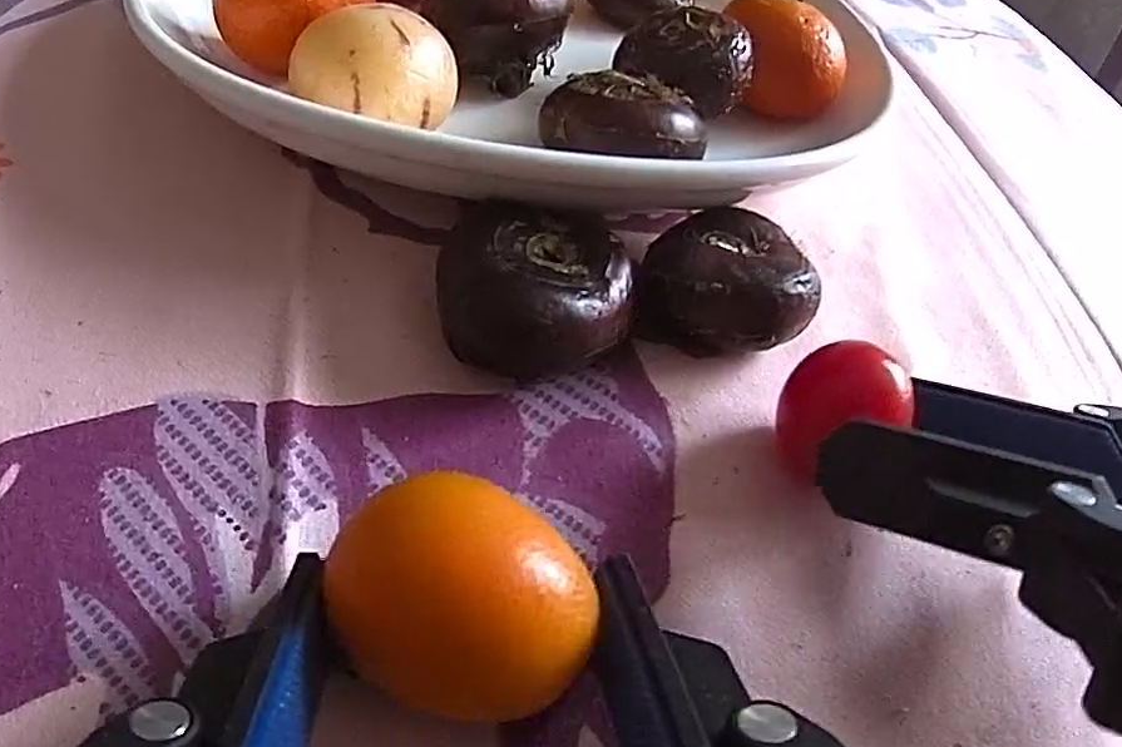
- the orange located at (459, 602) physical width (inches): 1.5
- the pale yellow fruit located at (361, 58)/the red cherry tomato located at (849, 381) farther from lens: pale yellow fruit
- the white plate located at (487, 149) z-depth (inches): 5.8
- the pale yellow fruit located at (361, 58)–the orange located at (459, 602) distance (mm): 124
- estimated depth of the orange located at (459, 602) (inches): 3.9
